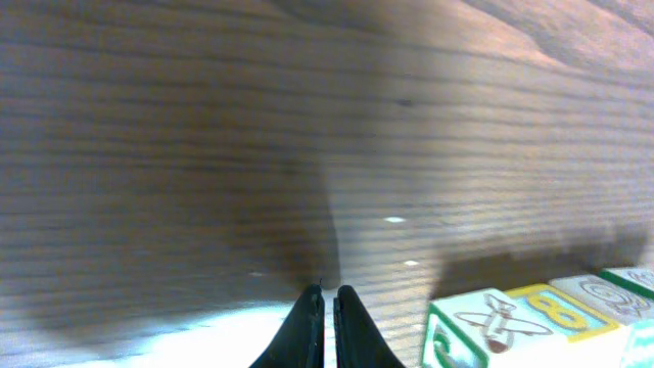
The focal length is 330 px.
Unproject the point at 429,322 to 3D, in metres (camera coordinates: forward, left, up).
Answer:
(0.119, -0.036, -0.049)

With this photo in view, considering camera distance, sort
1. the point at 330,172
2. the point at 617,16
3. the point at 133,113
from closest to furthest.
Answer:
the point at 133,113 < the point at 330,172 < the point at 617,16

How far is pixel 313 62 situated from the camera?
3.31 inches

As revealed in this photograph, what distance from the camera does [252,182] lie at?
0.086 meters

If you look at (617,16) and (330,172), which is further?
(617,16)

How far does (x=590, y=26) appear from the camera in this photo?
0.115 meters

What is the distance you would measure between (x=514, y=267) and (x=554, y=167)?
0.137ft

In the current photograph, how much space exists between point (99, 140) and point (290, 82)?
45 millimetres

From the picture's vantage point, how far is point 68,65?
6.7 centimetres

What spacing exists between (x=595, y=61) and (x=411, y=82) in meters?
0.079

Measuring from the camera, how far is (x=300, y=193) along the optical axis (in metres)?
0.092

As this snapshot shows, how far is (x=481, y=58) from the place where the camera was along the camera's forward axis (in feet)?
0.334

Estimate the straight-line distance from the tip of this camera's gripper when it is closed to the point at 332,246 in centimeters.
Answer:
1.6

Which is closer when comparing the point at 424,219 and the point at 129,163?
the point at 129,163

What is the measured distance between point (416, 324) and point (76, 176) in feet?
0.368

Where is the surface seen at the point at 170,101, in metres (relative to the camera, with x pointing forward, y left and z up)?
(0.075, 0.036, 0.019)

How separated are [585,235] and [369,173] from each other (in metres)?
0.112

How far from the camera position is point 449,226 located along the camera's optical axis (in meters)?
0.114

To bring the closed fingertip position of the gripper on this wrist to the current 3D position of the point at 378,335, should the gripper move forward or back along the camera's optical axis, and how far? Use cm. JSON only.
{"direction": "back", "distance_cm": 3.0}

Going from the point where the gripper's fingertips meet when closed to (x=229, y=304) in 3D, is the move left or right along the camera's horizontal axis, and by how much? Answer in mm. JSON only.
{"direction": "left", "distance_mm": 27}

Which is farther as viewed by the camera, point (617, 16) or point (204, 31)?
point (617, 16)

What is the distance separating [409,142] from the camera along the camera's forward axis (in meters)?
0.100

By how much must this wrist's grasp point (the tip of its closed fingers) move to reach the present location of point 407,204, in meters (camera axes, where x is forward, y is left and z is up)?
(0.010, -0.026, 0.027)

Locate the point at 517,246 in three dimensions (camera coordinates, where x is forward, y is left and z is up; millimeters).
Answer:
(129, -74, -24)

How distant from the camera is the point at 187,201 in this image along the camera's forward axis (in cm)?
8.2

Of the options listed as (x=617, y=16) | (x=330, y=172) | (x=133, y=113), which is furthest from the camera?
(x=617, y=16)

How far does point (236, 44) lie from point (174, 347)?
0.264 ft
